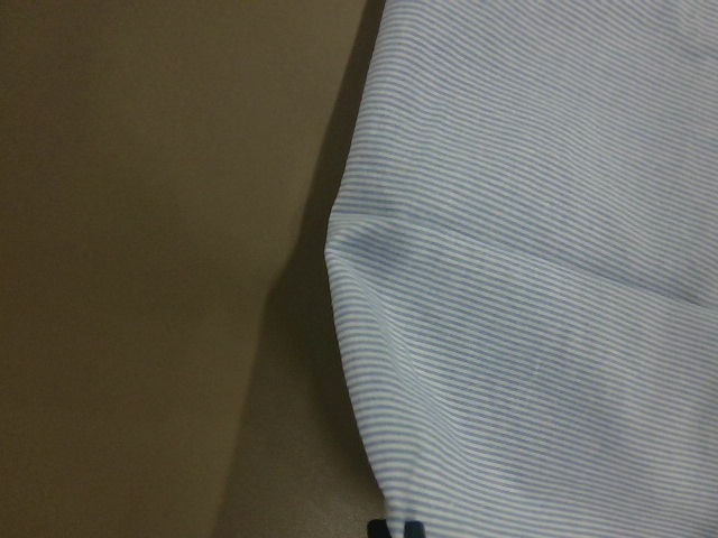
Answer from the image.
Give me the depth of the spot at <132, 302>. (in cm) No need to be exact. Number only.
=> 19
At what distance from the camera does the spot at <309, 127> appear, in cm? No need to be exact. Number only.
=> 20
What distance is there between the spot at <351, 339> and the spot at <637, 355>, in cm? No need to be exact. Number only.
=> 13
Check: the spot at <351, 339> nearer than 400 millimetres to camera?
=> Yep
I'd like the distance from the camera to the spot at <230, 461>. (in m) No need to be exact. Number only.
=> 0.19
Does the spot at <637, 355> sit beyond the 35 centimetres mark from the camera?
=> Nope
